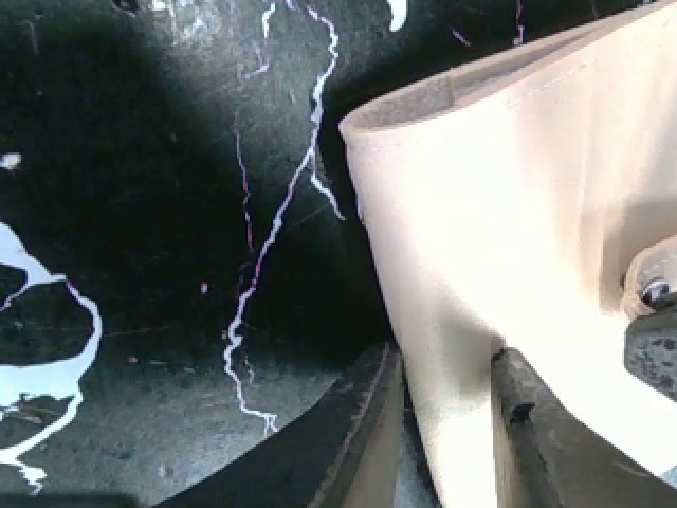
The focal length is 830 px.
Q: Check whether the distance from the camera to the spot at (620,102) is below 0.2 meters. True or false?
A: True.
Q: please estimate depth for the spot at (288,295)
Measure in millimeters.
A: Approx. 140 millimeters.
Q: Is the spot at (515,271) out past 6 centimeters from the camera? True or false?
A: True.
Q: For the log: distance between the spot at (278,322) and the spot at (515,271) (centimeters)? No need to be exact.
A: Approx. 4 centimeters.
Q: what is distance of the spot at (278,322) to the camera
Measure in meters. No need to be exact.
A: Approx. 0.14 meters.
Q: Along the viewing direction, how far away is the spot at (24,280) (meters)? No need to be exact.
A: Approx. 0.12 meters.
